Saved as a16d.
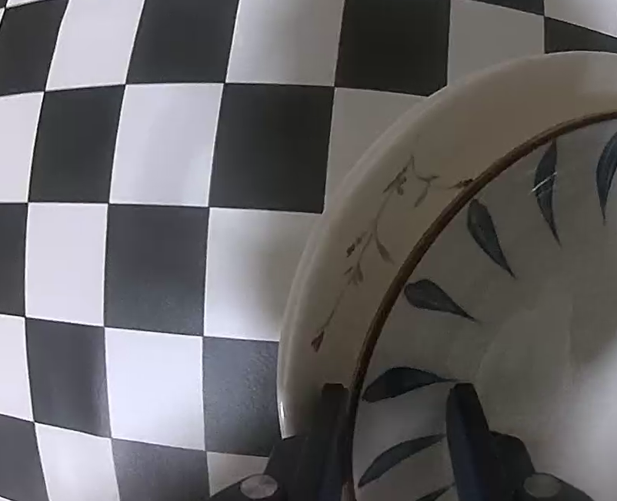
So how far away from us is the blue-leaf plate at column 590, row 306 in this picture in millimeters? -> Approx. 165 millimeters
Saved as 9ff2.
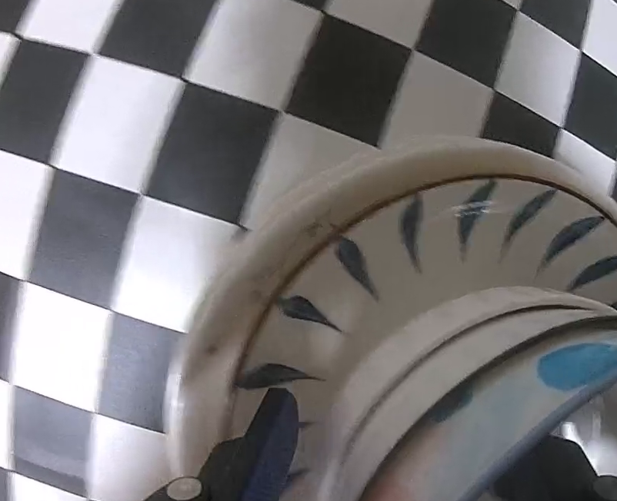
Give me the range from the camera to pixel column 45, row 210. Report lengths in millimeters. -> Approx. 163 millimeters
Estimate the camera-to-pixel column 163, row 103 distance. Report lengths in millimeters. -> Approx. 167 millimeters
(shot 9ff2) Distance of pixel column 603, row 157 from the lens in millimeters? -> Approx. 198 millimeters
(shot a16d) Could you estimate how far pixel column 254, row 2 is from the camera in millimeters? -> Approx. 184 millimeters
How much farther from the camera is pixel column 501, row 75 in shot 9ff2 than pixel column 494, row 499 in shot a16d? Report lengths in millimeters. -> 113 millimeters
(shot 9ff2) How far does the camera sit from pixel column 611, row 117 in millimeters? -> Approx. 197 millimeters
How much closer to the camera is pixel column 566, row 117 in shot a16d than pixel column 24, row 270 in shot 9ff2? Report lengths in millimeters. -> 51 millimeters
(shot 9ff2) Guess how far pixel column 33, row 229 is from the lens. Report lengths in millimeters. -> Approx. 163 millimeters
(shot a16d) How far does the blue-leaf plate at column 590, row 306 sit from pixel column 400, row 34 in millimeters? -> Approx. 140 millimeters
